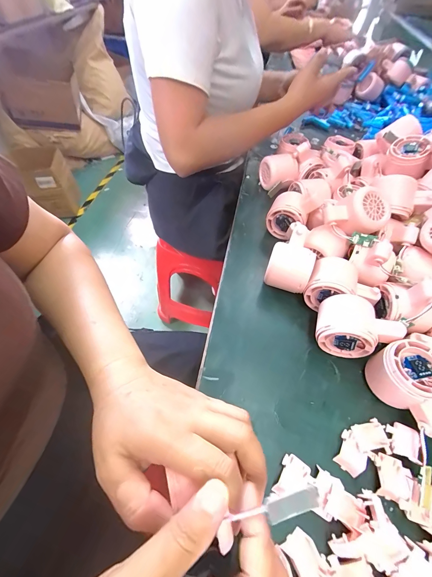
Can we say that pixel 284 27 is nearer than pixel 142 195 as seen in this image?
Yes

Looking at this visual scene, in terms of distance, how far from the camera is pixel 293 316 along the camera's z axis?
1.094 feet

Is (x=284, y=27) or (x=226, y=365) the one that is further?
(x=284, y=27)

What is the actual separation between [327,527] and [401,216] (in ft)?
1.20

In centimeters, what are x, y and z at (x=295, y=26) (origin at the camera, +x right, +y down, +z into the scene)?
(24.3, -80.5, 79.6)

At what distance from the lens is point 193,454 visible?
6.78 inches

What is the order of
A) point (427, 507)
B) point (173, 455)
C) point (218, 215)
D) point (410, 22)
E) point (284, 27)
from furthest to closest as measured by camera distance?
point (410, 22) → point (284, 27) → point (218, 215) → point (427, 507) → point (173, 455)

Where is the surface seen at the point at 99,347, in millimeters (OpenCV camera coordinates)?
(-108, 55, 241)

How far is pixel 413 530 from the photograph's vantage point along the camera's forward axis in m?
0.21

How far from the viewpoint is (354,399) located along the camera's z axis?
273 millimetres

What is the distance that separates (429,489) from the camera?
0.22 m

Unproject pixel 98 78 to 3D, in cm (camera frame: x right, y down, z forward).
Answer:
(-78.2, -140.1, 172.9)

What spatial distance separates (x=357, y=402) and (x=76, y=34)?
7.822 ft

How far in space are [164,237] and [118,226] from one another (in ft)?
3.33

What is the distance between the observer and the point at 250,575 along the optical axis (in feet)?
0.43

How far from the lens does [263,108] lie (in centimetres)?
46.5

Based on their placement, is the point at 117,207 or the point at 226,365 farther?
the point at 117,207

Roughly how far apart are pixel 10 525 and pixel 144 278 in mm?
1203

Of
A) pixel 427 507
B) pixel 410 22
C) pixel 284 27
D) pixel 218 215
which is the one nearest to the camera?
pixel 427 507

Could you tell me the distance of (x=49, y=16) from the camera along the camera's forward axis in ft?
4.32

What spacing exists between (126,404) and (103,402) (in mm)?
21

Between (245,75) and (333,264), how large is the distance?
0.41m

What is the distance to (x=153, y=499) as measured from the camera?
0.17 meters
